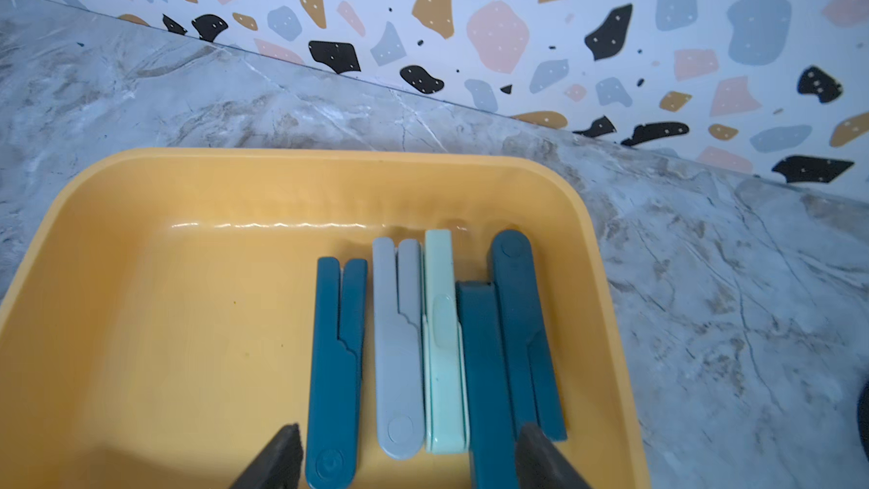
1. Checking: how far is the storage box at (302, 156) from my camera right now? Give it in m. Number only.
0.23
2. In the wrist view, how should the gripper be shifted to sit in line with the storage box at (302, 156)? Give it in m.
left 0.08, up 0.04
